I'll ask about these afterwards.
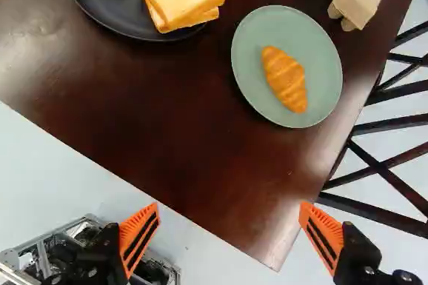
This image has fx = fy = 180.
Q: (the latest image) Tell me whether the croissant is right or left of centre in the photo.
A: Right.
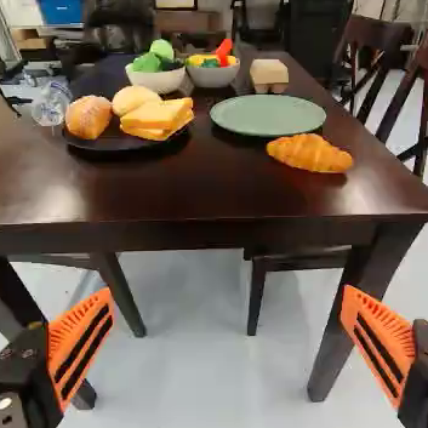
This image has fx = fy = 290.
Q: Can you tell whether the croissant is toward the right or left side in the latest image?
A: Right.
